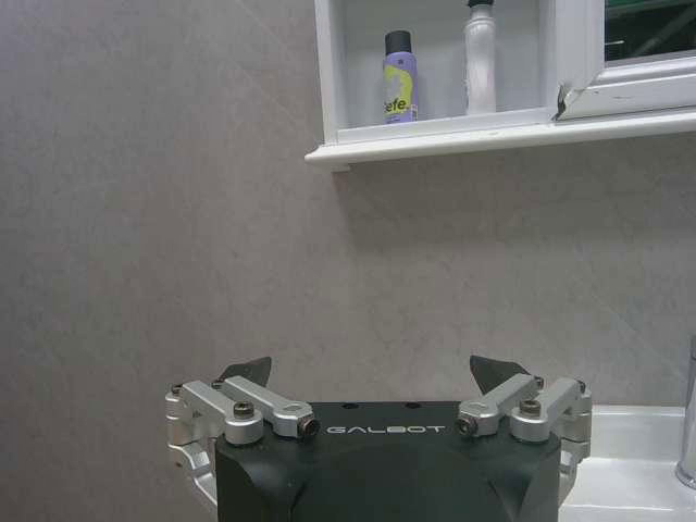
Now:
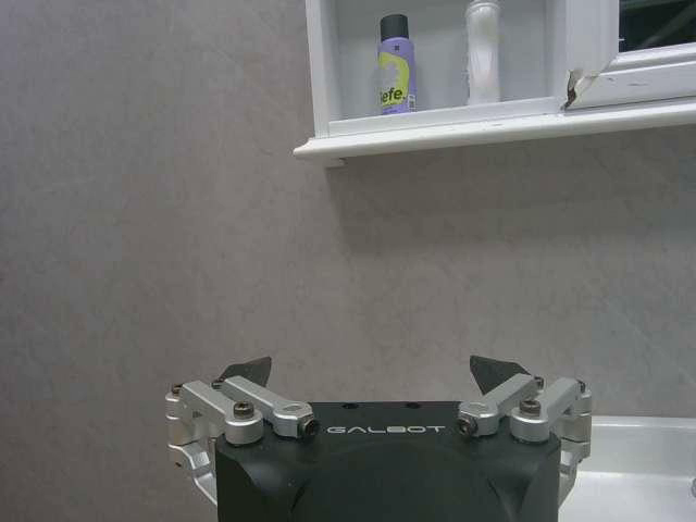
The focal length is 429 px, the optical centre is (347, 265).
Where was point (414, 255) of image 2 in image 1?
[417, 254]
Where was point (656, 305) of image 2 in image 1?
[642, 300]
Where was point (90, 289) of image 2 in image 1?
[108, 287]
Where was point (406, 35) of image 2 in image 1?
[409, 49]
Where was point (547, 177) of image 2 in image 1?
[541, 181]
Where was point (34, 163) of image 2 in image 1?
[55, 167]
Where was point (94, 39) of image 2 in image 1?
[113, 51]
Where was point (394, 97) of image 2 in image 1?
[398, 107]
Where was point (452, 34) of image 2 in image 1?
[452, 48]
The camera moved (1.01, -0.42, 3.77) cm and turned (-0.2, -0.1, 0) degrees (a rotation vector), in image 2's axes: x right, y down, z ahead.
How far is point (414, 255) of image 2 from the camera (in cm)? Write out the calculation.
Same point in image 1: (417, 254)
Lens distortion: small
Corrected for the turn = (417, 254) rotated by (0.2, 0.1, 0) degrees = (418, 252)
Shift in x = 418 - 414 = 4 px, too small to triangulate
Depth ≈ 59.3 cm
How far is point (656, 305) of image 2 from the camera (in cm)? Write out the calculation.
Same point in image 1: (642, 300)
Lens distortion: small
Corrected for the turn = (642, 300) rotated by (0.2, 0.1, 0) degrees = (643, 299)
Shift in x = 643 - 656 = -13 px
Pixels from centre = 643 - 347 = 296 px
Depth = (focal length × move right - pixels from centre × move ahead) / shift = (429 × 1.01 - 296 × 3.77) / (-13) = (433.29 - 1115.92) / (-13) = -682.63 / (-13) = 52.5 cm
